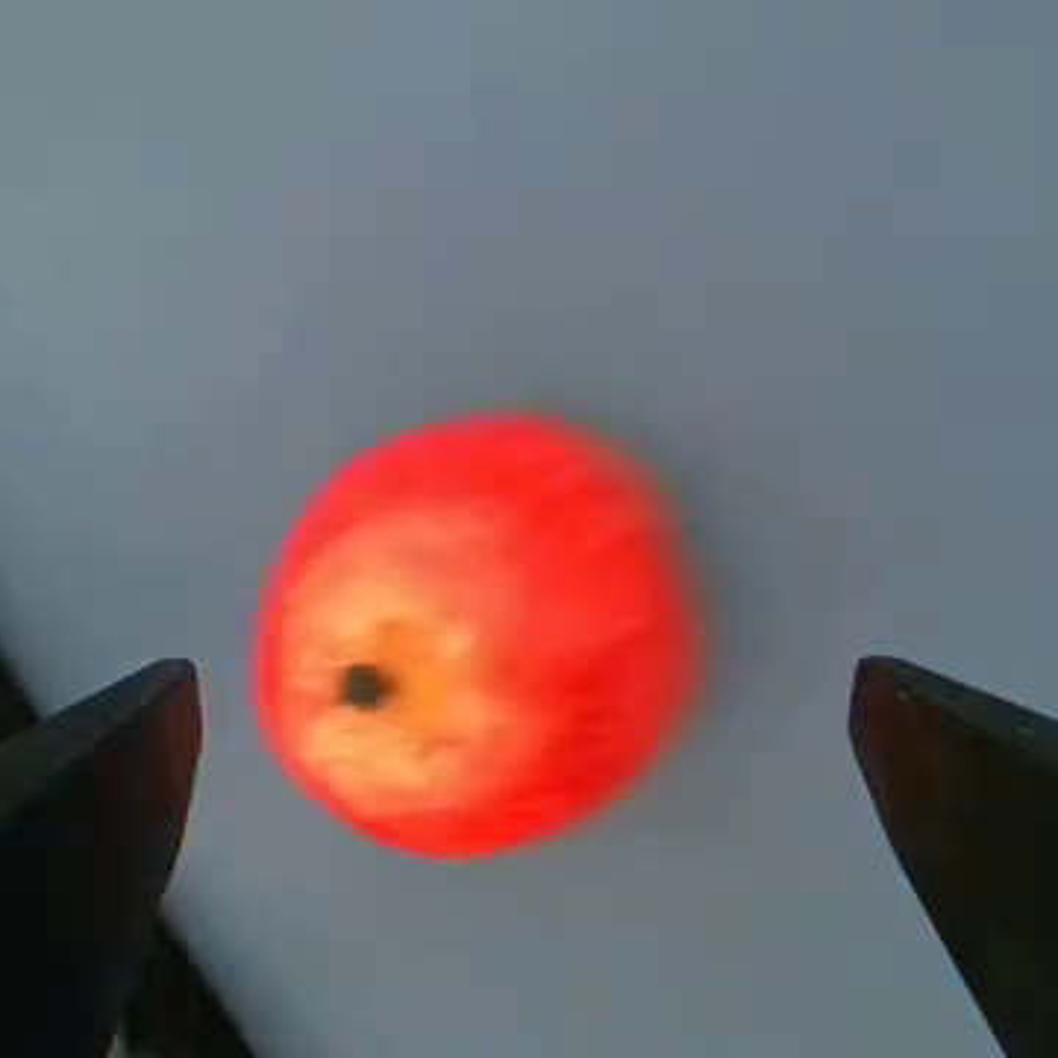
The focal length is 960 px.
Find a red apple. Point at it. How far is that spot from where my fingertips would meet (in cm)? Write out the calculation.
Where the fingertips would meet: at (519, 705), depth ≈ 11.0 cm
Red apple: at (480, 630), depth ≈ 15.0 cm
Ahead = object depth − fingertip depth = 15.0 − 11.0 = 4.0 cm
Right of the fingertips ≈ -0.2 cm
Down from the fingertips ≈ -0.5 cm
Total distance = √(ahead² + right² + down²) = √(4.0² + (-0.2)² + (-0.5)²) = 4.0 cm
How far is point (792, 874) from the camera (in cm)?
18.5
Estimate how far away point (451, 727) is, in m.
0.150
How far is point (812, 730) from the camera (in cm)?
18.0
